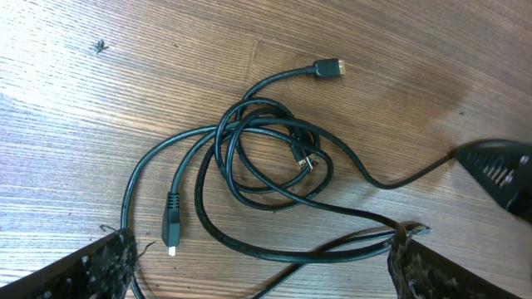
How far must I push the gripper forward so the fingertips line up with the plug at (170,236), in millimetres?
About 98 mm
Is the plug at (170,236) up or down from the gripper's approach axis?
Down
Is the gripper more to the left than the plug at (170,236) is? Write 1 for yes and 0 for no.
0
